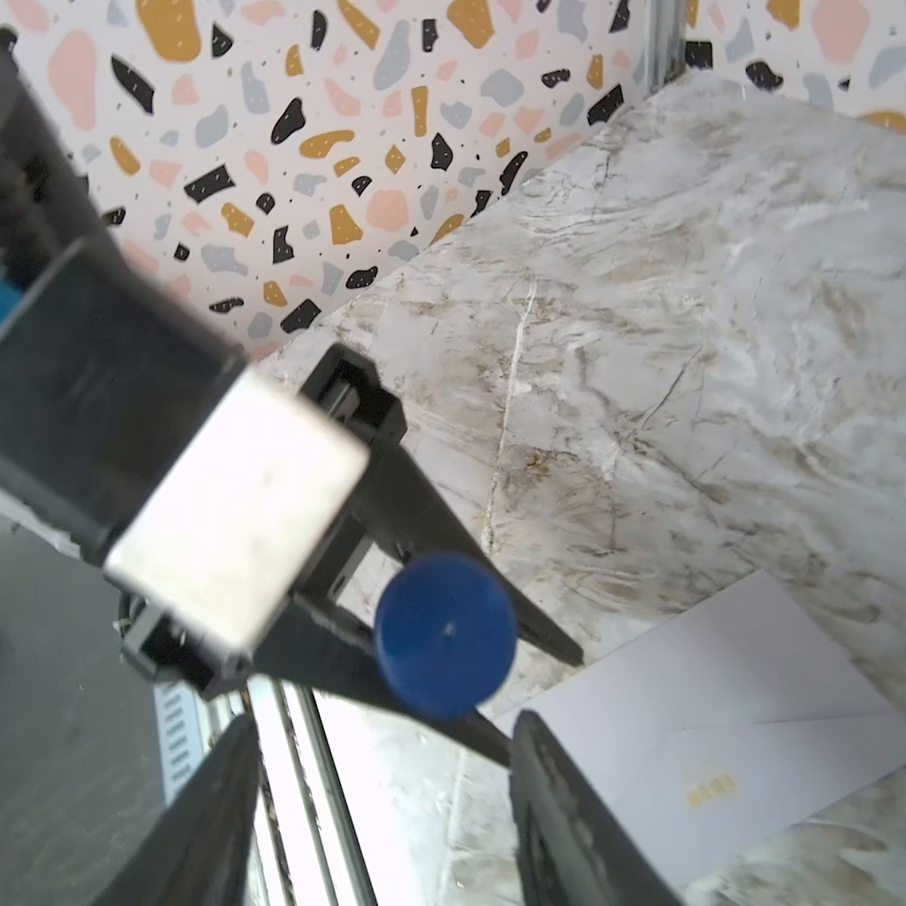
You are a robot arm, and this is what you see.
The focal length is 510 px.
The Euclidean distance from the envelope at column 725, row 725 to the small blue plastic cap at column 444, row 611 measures 32 centimetres.
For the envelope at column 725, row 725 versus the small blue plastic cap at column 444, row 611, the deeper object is the envelope.
